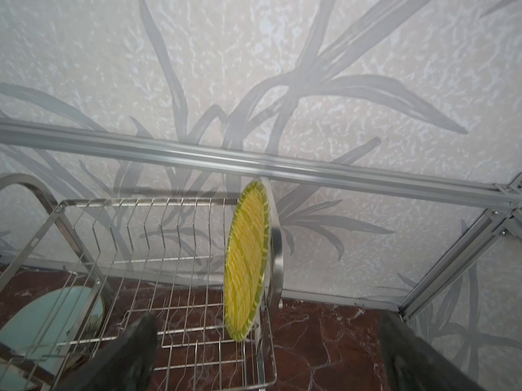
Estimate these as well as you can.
Prompt: Distance the end effector must still advance to come level with the yellow ribbed plate @ (241, 266) in metres? A rough figure will do.
Response: 0.17 meters

Prompt: How far must the arm move sideways so the gripper is aligned with the yellow ribbed plate @ (241, 266) in metres? A rough figure will do.
Response: Left 0.03 meters

Prompt: Estimate how much forward motion is left before the fingertips draw level with the aluminium frame bar @ (405, 183). Measure in metres. A rough figure will do.
Response: 0.29 meters

